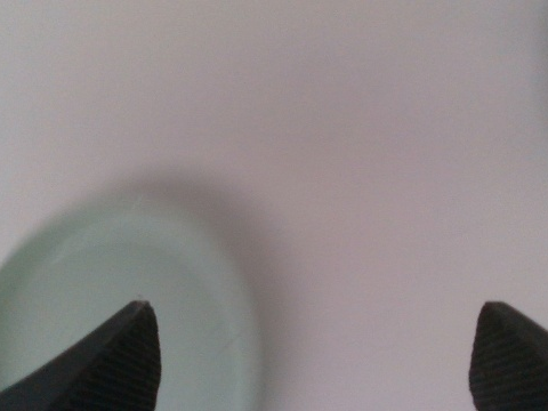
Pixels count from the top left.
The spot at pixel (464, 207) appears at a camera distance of 26.1 centimeters.
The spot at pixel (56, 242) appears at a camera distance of 32.5 centimeters.
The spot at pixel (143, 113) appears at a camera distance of 32.2 centimeters.
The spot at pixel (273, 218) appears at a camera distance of 28.9 centimeters.
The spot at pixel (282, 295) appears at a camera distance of 28.1 centimeters.
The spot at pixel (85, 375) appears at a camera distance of 8.5 centimeters.
